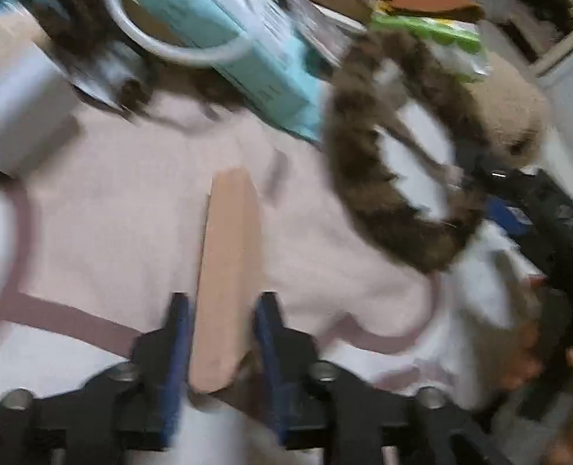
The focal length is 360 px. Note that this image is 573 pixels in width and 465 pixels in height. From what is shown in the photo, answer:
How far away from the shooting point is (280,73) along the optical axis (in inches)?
7.15

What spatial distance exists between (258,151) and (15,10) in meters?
0.148

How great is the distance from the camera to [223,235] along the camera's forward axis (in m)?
0.135

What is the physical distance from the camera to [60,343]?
10.2 centimetres

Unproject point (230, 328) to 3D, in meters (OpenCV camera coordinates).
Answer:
(-0.018, 0.032, 0.114)

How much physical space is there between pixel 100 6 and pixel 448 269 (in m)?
0.256

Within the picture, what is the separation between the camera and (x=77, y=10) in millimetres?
115

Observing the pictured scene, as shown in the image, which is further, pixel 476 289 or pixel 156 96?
pixel 476 289

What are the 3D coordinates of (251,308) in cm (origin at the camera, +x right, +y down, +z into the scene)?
(-1.2, 2.8, 13.1)

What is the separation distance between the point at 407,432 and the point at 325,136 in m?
0.183

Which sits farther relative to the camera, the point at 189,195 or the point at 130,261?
the point at 189,195

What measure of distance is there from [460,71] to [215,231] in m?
0.285

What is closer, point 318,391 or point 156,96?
point 318,391

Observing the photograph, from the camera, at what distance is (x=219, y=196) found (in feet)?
0.477

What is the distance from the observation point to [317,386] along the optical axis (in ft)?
0.263

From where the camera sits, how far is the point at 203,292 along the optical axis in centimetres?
12.2

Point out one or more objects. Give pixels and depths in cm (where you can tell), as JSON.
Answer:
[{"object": "flat wooden stick", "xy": [227, 258], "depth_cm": 12.9}, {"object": "pink-and-white bedsheet", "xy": [85, 223], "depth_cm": 12.5}, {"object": "white ring", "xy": [178, 3]}, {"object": "white charger cube", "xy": [10, 113], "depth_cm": 9.5}]

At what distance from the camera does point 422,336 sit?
188 mm
